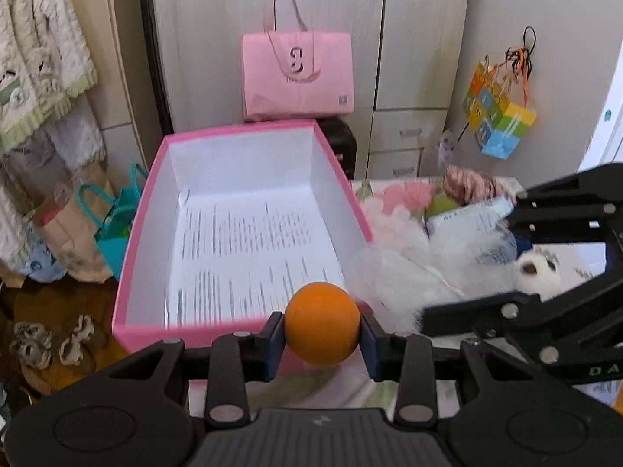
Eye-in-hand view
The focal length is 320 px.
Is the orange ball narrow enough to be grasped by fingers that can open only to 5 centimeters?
yep
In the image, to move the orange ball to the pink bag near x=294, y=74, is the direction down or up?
up
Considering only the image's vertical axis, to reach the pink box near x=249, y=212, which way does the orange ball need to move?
up
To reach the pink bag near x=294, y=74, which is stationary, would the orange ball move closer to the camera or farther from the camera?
farther
